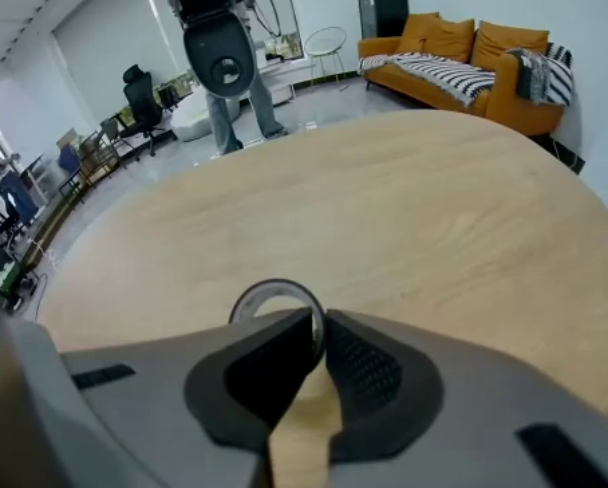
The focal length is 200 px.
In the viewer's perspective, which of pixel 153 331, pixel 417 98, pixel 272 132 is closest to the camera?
pixel 153 331

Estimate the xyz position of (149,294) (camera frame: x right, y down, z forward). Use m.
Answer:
(-0.174, 0.060, 0.202)

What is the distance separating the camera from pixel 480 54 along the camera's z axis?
678 millimetres

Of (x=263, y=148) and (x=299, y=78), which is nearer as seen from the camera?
(x=263, y=148)

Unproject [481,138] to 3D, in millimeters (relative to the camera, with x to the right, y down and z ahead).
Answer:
(269, -153, 216)

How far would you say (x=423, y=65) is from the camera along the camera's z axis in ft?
2.87

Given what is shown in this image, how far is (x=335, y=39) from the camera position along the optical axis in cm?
177.1

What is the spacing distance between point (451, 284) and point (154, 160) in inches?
114.87

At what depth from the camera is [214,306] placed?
176 mm

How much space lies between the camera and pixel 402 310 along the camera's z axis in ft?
0.44

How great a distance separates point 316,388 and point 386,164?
0.24 meters

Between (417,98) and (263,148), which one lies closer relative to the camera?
(263,148)

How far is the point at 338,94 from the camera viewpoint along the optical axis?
1.82 metres

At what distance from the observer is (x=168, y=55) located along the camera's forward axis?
5.774 ft

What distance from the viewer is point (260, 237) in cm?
20.9

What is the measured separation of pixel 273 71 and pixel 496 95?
7.556ft

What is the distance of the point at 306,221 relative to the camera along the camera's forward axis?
0.21 metres

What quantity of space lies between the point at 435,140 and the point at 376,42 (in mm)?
2105

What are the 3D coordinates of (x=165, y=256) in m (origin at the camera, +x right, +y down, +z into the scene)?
(-0.172, 0.019, 0.231)

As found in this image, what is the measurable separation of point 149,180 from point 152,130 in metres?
1.19

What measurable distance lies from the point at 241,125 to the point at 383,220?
2.19 metres

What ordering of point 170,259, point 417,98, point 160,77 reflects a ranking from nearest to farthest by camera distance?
point 170,259, point 417,98, point 160,77

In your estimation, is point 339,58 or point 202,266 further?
point 339,58
